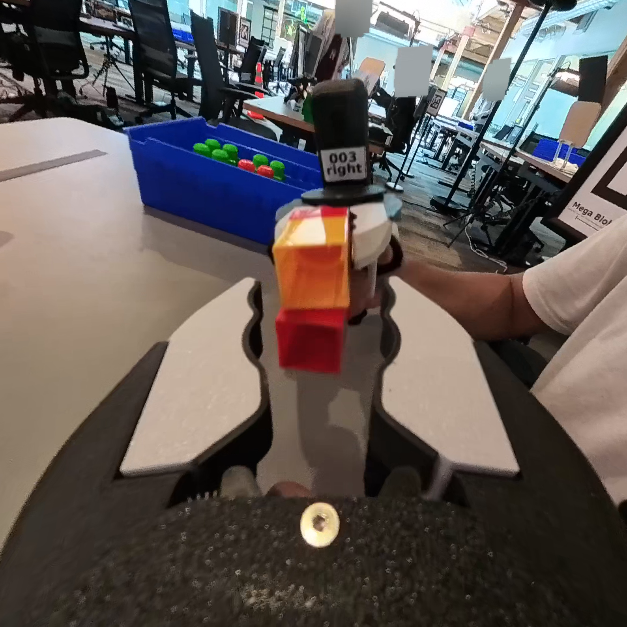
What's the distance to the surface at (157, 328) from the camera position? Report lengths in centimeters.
Depth: 30.8 centimeters.

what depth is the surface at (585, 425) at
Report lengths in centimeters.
The depth is 31.4 centimeters.

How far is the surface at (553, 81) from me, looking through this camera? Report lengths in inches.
85.2 inches, roughly.

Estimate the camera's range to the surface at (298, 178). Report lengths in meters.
The depth is 0.595 meters.

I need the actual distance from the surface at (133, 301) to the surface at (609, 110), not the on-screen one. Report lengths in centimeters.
It's about 518.2 centimeters.

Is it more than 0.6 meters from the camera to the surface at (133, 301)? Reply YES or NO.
NO

